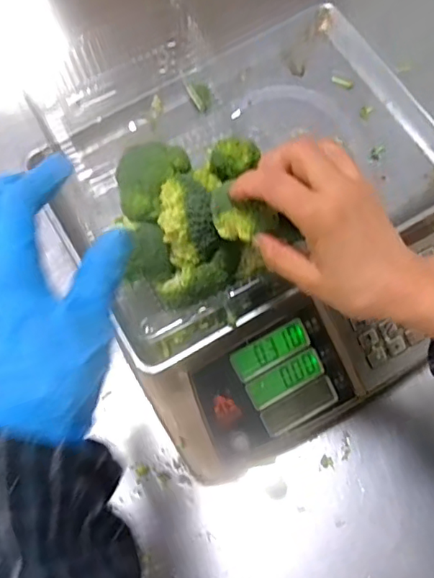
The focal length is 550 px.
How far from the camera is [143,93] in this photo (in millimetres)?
545

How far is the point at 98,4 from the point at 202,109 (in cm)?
51.5

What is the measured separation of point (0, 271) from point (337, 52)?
1.364 feet

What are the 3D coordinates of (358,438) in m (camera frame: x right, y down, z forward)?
(0.137, 0.145, 0.509)

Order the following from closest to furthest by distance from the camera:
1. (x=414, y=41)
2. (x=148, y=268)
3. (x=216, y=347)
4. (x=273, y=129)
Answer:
(x=148, y=268), (x=216, y=347), (x=273, y=129), (x=414, y=41)

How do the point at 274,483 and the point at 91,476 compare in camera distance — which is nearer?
the point at 91,476

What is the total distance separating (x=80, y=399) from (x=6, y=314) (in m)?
0.053

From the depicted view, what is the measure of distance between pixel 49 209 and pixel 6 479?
0.314 metres

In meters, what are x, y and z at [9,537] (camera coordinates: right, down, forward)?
(-0.089, 0.107, 0.225)

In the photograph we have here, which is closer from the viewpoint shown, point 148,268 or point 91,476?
point 91,476

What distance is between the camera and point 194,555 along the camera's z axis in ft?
1.553

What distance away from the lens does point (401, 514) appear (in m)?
0.483

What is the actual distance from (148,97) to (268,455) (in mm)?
349

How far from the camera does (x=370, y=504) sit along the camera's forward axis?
48.6 centimetres

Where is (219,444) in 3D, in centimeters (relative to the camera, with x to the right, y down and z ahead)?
(0.3, 14.1, 47.7)

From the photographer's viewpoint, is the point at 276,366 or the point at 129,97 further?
the point at 129,97

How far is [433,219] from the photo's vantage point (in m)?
0.499

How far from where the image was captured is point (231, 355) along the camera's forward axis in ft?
1.589

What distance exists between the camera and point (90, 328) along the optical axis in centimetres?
26.6

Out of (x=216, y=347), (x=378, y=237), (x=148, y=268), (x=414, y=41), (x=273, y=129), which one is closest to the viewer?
(x=378, y=237)

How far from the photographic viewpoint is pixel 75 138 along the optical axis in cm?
53.9

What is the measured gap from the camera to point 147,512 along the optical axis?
1.608 ft

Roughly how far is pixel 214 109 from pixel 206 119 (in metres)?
0.013
